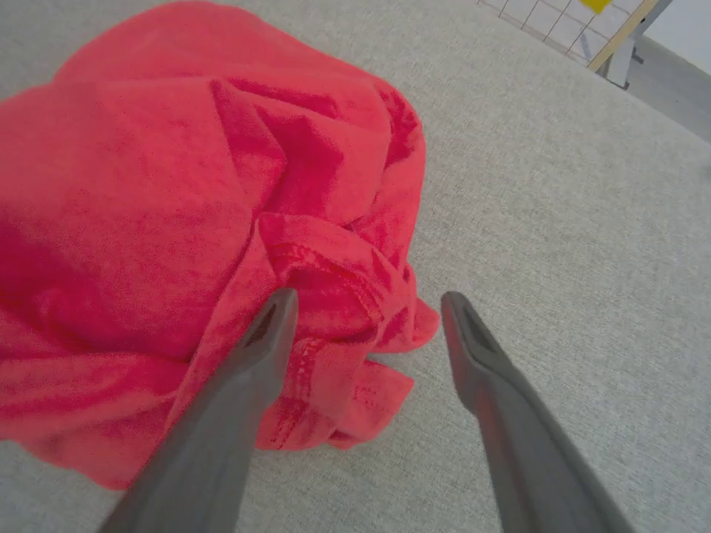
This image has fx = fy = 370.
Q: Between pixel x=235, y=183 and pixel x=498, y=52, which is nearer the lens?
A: When pixel x=498, y=52 and pixel x=235, y=183 are compared by distance to the camera, the closer is pixel x=235, y=183.
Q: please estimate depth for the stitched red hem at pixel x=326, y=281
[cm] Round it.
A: From where the picture was taken, the stitched red hem at pixel x=326, y=281 is about 11 centimetres away.
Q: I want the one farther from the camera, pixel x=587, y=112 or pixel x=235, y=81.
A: Of pixel x=587, y=112 and pixel x=235, y=81, the camera is farther from pixel x=587, y=112.
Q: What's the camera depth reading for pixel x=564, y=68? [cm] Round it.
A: The distance between the lens and pixel x=564, y=68 is 25 centimetres.
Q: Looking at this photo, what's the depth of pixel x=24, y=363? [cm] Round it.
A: In this image, the depth of pixel x=24, y=363 is roughly 9 centimetres.
